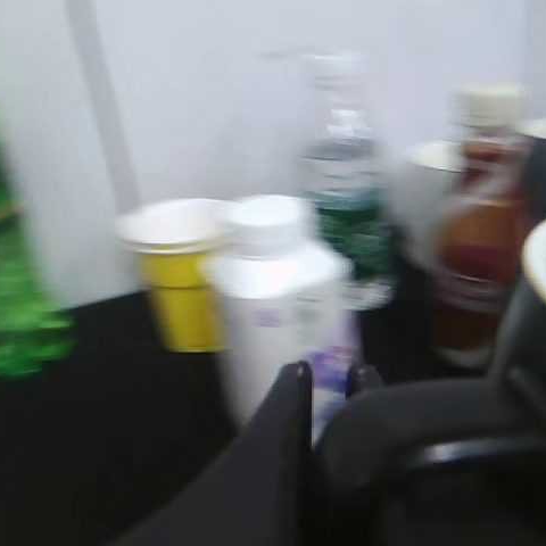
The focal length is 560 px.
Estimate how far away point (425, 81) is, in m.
0.49
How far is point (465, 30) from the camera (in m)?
0.49
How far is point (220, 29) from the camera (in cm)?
39.6
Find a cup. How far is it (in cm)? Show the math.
Location: (172, 236)
Edge pixels: (171, 200), (171, 349)
Size in pixels = 349 - 200 = 149 px
True size ≈ 9.9 cm
Depth = focal length * true size / size in pixels = 560 * 9.9 / 149 = 37.2 cm
